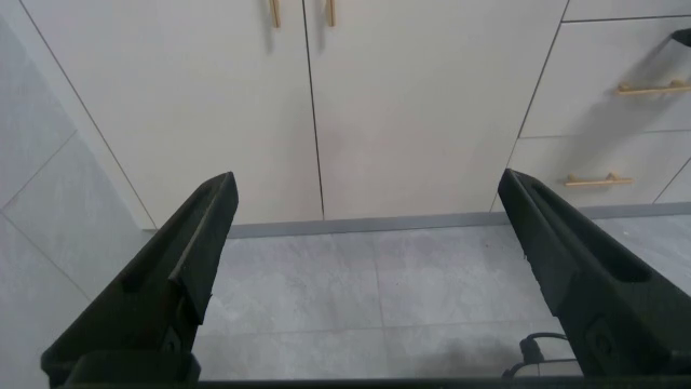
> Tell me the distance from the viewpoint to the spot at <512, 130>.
27.0in.
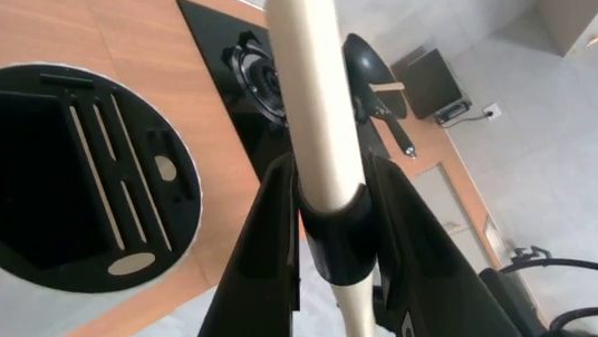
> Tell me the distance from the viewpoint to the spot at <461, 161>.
85.8in.
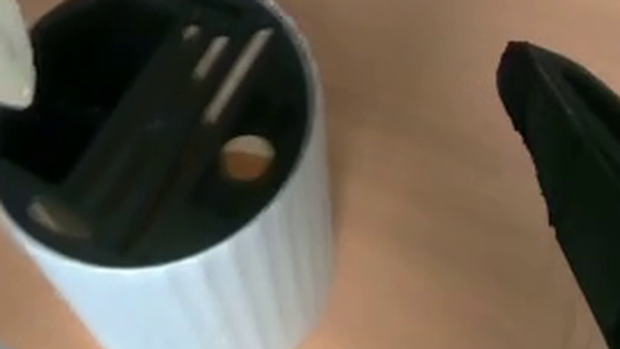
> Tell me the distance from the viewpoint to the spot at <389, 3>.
23.5in.
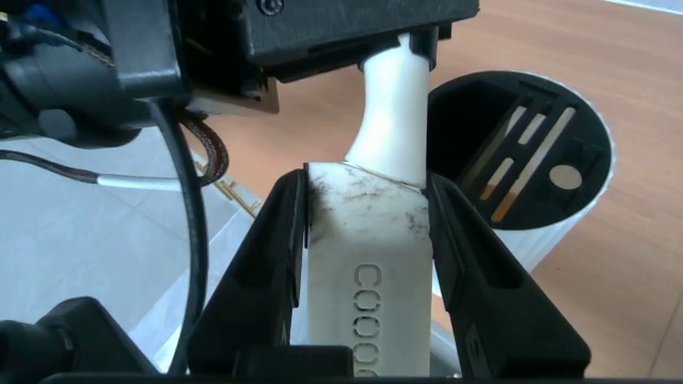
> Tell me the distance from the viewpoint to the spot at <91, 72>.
6.0in.
